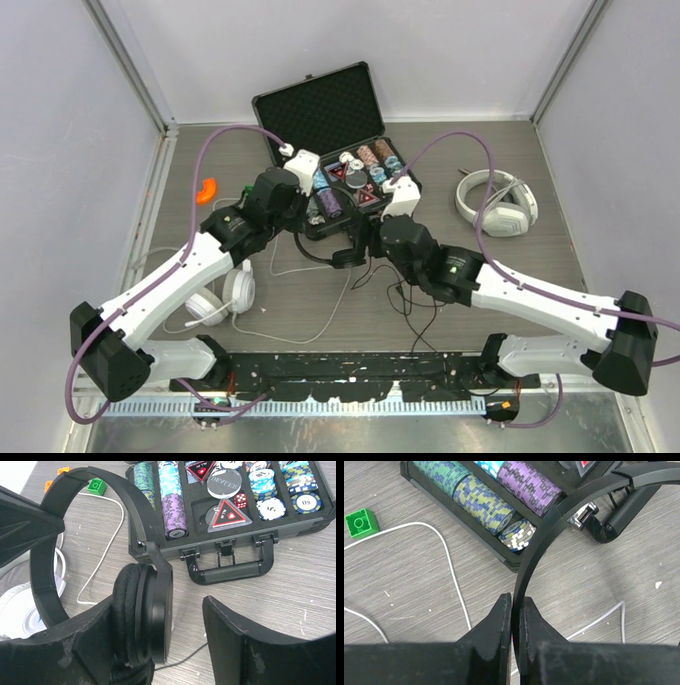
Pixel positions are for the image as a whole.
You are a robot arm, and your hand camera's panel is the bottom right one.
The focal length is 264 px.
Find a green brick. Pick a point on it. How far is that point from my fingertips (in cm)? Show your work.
Where the fingertips would meet: pixel (514, 601), depth ≈ 14.9 cm
Green brick: pixel (361, 522), depth ≈ 36.4 cm
Forward = object depth - fingertip depth = 36.4 - 14.9 = 21.5 cm
Right of the fingertips ≈ -21.7 cm
Down from the fingertips ≈ -8.3 cm
Total distance = sqrt(forward^2 + right^2 + down^2) = sqrt(21.5^2 + (-21.7)^2 + (-8.3)^2) = 31.7 cm
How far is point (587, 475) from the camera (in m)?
0.31
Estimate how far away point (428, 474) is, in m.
0.31
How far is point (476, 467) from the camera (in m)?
0.32
